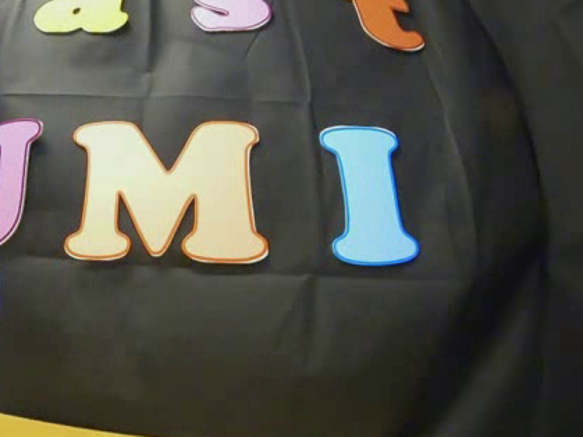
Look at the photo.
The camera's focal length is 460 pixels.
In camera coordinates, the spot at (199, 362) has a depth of 737 millimeters.
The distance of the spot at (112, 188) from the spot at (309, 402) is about 592 millimeters.
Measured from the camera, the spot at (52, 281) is 744 millimeters away.
